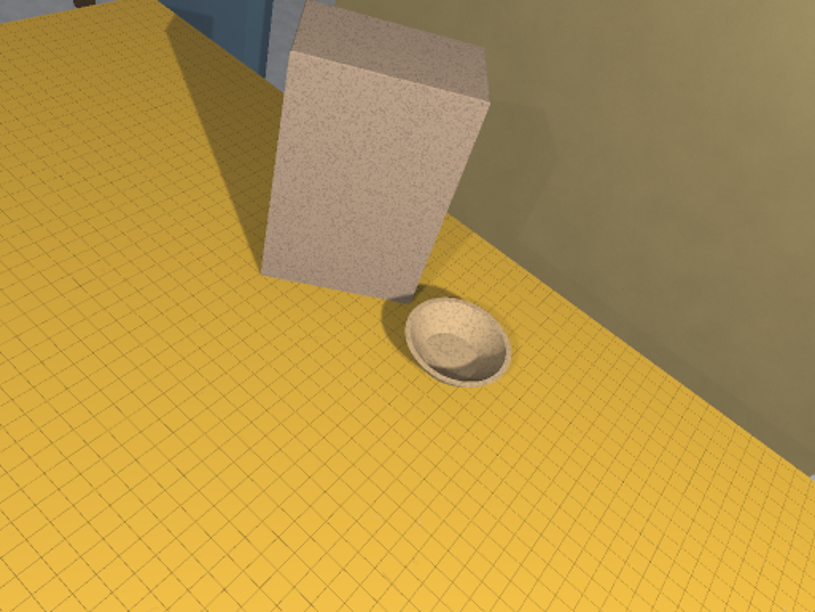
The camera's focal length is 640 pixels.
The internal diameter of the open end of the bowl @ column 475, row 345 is 7.7 cm.
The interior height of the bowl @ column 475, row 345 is 2.2 cm.
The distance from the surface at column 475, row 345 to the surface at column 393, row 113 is 20.2 cm.
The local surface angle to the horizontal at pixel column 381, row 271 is 90°.
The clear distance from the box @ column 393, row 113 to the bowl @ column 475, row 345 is 1.9 cm.
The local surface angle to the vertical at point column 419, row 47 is 90°.
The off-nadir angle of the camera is 43°.
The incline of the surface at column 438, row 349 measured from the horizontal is 0°.
